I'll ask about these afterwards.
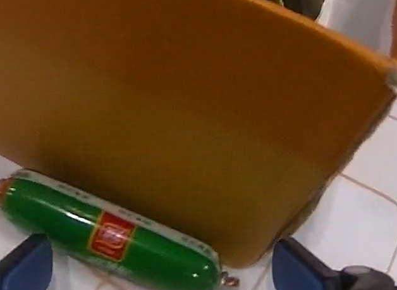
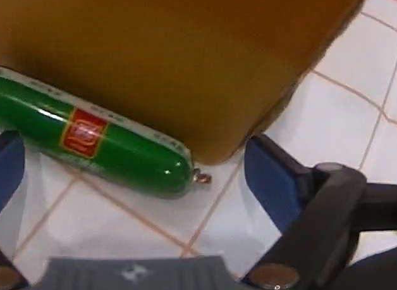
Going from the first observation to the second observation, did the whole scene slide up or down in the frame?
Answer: up
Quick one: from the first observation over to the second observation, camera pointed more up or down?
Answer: down
